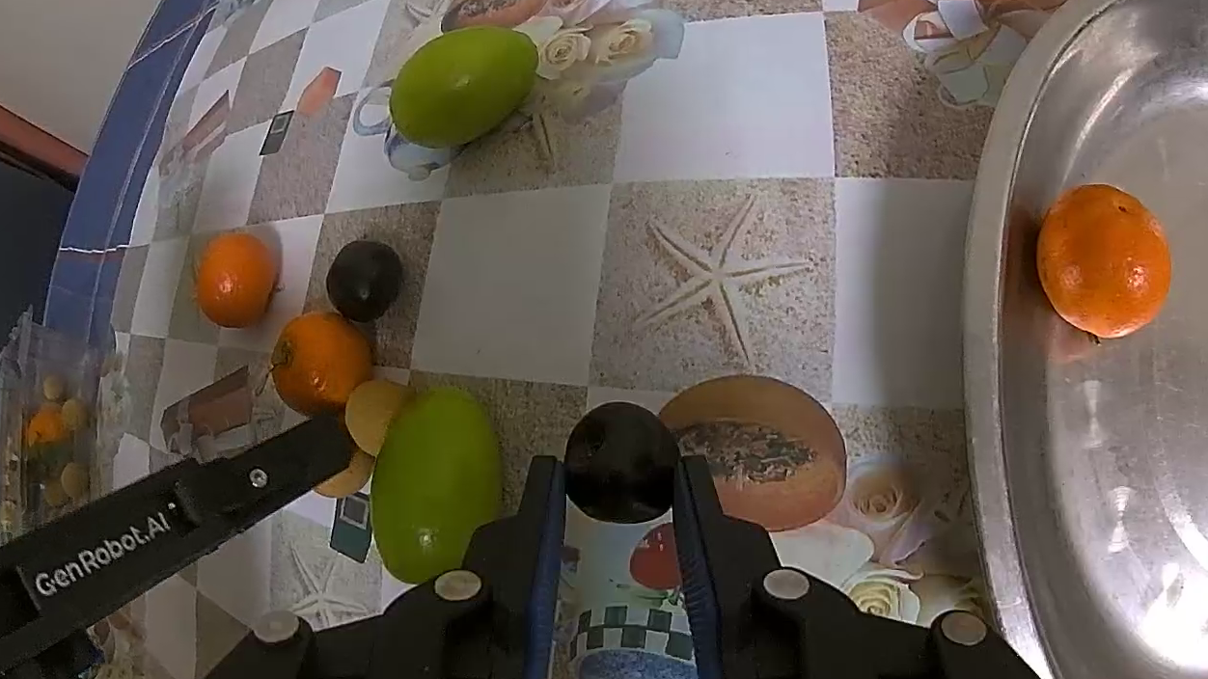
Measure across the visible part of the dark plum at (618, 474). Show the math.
Physical span ≈ 2.6 cm
Edges: (612, 522), (629, 403)
Span in pixels = sqrt((629 - 612)^2 + (522 - 403)^2) = 120 px
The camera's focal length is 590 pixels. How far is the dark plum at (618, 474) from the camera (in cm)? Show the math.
Distance = focal length * physical span / span in pixels = 590 * 2.6 / 120 = 12.8 cm
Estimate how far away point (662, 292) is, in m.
0.161
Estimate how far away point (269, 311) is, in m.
0.227
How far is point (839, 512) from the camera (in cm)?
13.1
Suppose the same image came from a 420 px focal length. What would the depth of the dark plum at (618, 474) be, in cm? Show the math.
Distance = focal length * physical span / span in pixels = 420 * 2.6 / 120 = 9.1 cm
